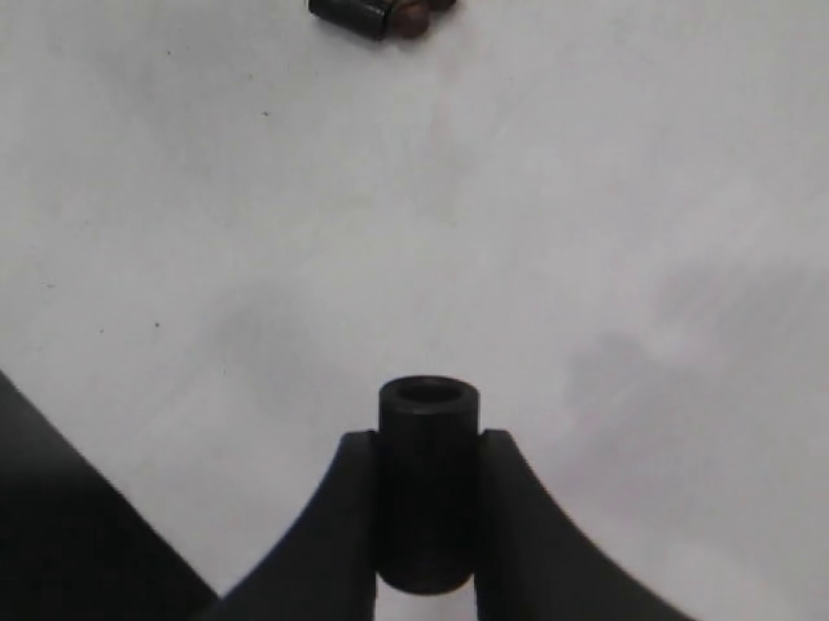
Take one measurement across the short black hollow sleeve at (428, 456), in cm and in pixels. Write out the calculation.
Actual size ≈ 3.6 cm
Endpoints: (428, 375), (428, 594)
Size in pixels = 594 - 375 = 219 px
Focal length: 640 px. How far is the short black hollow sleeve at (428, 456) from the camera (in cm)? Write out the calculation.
Depth = focal length * actual size / size in pixels = 640 * 3.6 / 219 = 10.5 cm
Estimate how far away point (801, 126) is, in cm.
29.4
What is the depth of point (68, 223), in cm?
28.1
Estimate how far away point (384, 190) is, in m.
0.286
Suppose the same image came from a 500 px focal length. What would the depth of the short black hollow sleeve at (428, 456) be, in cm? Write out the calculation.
Depth = focal length * actual size / size in pixels = 500 * 3.6 / 219 = 8.2 cm
